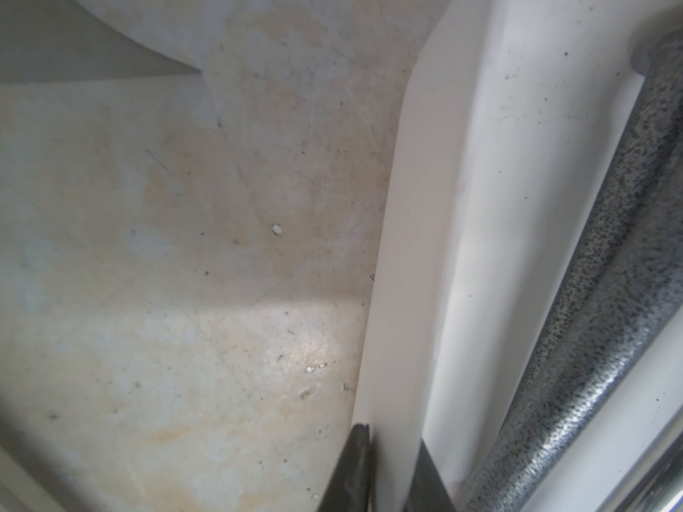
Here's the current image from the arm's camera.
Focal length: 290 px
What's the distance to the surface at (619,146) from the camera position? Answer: 9.5cm.
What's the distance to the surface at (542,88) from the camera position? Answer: 10.3cm.
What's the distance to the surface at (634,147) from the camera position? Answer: 9.1cm.
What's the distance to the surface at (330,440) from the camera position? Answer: 15.0cm.
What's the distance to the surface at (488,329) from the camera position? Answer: 13.2cm.
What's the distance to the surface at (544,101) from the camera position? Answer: 10.4cm.
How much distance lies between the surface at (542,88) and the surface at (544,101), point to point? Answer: 0.4cm.
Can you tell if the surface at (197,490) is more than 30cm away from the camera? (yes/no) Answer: No.
